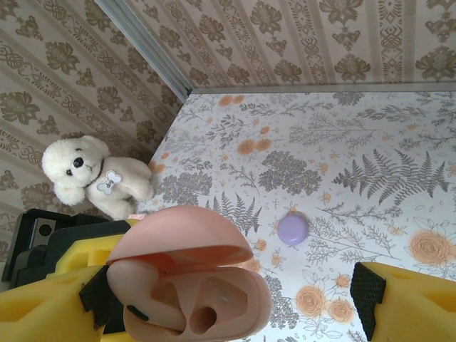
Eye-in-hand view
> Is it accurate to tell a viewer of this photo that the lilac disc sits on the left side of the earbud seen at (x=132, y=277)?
no
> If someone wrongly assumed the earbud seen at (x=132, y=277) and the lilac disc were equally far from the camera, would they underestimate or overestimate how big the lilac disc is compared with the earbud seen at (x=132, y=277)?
underestimate
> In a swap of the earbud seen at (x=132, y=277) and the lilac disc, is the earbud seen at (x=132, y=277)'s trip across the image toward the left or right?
right
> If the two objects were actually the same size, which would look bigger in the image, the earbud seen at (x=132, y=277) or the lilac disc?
the earbud
